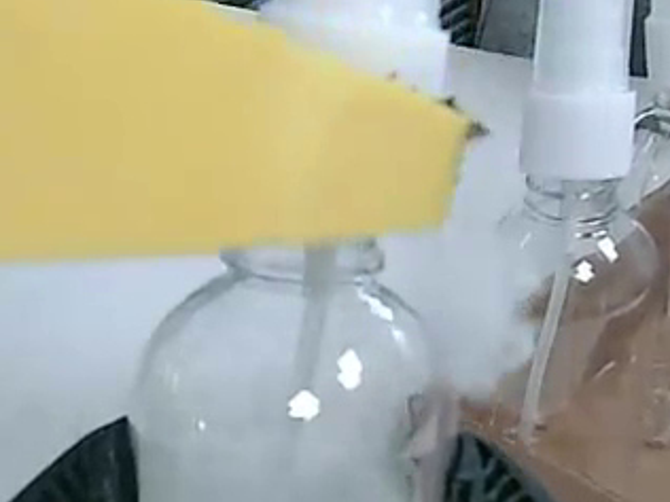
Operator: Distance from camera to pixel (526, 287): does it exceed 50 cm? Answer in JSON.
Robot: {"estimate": false}
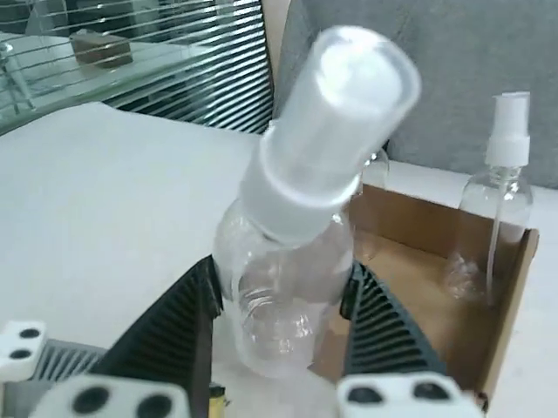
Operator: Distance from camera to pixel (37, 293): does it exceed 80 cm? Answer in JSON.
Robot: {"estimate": false}
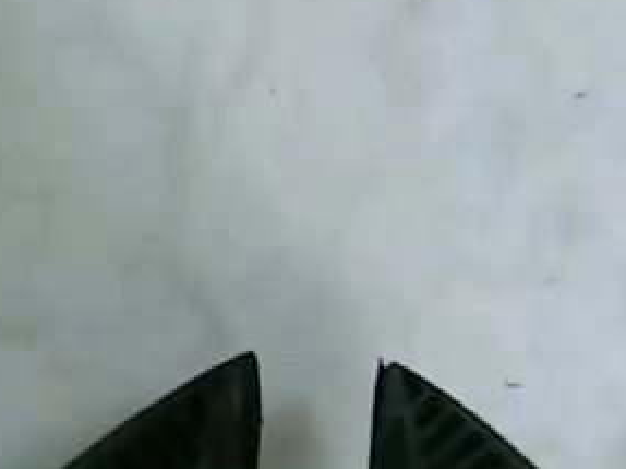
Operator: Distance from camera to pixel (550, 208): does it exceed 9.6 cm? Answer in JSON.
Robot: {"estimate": true}
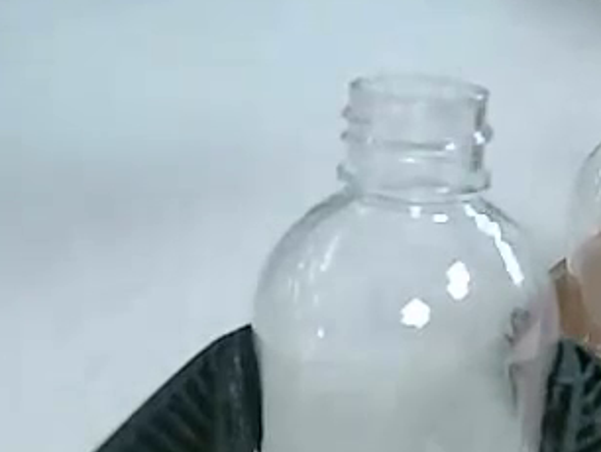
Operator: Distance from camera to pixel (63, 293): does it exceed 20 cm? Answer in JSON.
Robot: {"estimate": true}
